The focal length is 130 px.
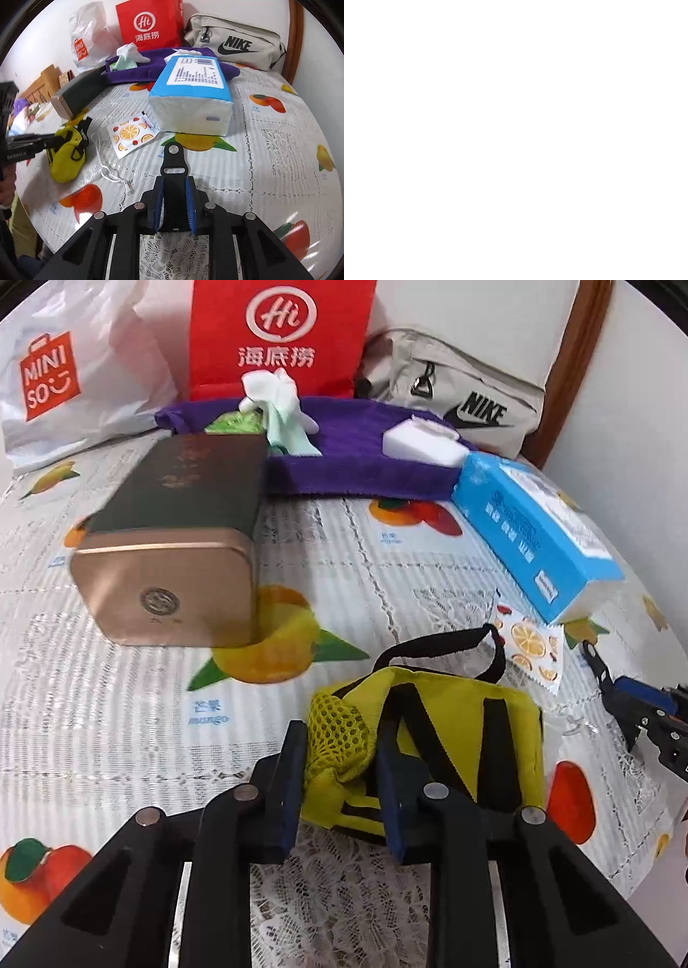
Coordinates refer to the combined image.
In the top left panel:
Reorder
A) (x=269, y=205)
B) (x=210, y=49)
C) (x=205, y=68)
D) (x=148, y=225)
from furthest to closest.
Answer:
(x=210, y=49), (x=205, y=68), (x=269, y=205), (x=148, y=225)

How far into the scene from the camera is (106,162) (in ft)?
0.479

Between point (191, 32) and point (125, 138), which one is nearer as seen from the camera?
point (125, 138)

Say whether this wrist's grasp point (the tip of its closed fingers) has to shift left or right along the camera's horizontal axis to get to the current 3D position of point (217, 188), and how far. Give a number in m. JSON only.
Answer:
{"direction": "right", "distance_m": 0.040}

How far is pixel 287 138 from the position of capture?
147 millimetres

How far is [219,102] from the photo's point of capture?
0.395ft

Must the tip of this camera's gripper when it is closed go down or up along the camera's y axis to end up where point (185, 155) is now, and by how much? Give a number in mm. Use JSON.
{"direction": "up", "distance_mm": 26}

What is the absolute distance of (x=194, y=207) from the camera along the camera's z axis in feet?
0.245

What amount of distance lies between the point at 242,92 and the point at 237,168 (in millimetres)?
173

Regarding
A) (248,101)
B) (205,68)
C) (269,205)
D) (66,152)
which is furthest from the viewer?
(248,101)

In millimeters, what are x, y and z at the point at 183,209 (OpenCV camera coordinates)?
(7, 54, 106)

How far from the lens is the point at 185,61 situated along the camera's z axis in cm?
18.3

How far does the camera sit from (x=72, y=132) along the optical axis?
0.547 ft

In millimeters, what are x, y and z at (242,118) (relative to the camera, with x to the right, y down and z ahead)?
(102, -42, 177)

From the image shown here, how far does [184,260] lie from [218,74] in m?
0.208

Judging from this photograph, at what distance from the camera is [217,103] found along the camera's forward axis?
4.77 inches

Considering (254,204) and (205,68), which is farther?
(205,68)

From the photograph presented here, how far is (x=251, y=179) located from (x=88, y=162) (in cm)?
19.8

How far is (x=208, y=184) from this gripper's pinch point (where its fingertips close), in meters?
0.032

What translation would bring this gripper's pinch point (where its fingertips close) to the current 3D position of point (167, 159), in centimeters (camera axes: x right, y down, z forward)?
(-0.9, -2.3, 1.0)

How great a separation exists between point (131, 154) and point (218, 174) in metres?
0.100

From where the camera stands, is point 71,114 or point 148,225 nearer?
point 148,225

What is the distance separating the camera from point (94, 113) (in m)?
0.216

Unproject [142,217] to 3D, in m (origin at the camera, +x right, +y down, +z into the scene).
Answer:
(-0.019, 0.042, 0.069)

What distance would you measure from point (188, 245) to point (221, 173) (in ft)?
0.255

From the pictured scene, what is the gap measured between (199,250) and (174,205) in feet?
0.154

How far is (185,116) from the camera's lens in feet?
0.466
